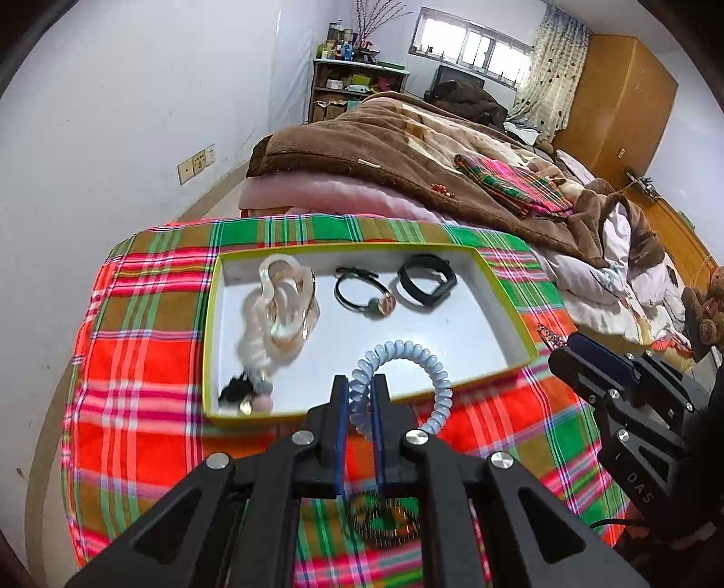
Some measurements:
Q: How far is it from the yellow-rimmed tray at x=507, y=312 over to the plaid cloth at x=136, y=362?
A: 14.0 inches
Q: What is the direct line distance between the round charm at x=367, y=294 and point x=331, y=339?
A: 2.4 inches
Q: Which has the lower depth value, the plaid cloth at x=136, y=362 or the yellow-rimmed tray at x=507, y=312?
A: the plaid cloth
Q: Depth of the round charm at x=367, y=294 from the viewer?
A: 10.6 inches
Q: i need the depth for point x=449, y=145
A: 29.9 inches
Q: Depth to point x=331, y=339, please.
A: 9.1 inches
